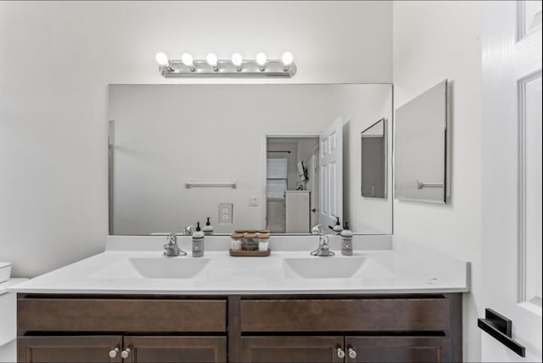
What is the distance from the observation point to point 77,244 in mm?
1721

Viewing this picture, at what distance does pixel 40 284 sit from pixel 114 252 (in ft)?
1.79

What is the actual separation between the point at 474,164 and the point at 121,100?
5.75 ft

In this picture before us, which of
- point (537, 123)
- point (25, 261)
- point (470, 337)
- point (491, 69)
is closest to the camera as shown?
point (537, 123)

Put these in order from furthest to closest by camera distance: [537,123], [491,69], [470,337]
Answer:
[470,337]
[491,69]
[537,123]

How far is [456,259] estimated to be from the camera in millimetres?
1142

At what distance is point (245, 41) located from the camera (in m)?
1.77

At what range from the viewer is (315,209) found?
5.80ft

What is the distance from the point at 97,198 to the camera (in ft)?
5.69

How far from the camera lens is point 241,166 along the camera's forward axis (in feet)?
5.79

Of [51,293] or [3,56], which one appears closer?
[51,293]

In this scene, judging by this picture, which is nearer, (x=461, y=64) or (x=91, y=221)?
(x=461, y=64)

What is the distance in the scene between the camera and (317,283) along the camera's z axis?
3.84ft

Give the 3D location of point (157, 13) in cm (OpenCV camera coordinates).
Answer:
(-65, -96, 175)

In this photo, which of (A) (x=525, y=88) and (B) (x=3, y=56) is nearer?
(A) (x=525, y=88)

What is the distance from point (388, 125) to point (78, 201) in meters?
1.80

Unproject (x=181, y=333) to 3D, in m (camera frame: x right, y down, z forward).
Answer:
(-0.33, 0.56, 1.13)

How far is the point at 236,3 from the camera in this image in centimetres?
177

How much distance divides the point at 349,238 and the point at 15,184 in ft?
6.09

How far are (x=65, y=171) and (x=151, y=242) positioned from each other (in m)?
0.62

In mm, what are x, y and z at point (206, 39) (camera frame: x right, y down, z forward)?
(-376, -822, 1768)

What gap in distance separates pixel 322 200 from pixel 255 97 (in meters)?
0.71

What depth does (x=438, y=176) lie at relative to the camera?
1.24m
